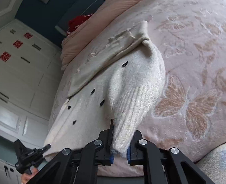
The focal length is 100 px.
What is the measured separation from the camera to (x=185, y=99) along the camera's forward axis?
15.2 cm

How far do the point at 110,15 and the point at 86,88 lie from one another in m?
0.82

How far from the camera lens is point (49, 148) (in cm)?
32.2

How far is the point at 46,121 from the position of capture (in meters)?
1.22

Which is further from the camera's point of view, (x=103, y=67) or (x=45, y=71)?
(x=45, y=71)

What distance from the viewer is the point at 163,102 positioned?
0.594 feet

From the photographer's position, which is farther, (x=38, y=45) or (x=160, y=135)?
(x=38, y=45)

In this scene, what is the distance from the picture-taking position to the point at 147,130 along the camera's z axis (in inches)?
6.70

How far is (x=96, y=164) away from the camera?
0.201 ft

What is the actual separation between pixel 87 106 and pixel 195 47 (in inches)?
14.73

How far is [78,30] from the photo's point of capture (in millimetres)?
1099

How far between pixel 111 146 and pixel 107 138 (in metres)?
0.01

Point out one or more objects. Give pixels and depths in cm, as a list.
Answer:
- pink duvet (102, 17): 81.7 cm

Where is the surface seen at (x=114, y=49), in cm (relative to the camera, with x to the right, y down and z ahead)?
(0.4, -17.4, 39.9)

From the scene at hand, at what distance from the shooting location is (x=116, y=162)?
0.19m

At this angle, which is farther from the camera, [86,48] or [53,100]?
[53,100]

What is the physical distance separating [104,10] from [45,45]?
162.6 centimetres

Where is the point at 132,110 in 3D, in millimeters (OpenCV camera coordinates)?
(23, 22, 119)
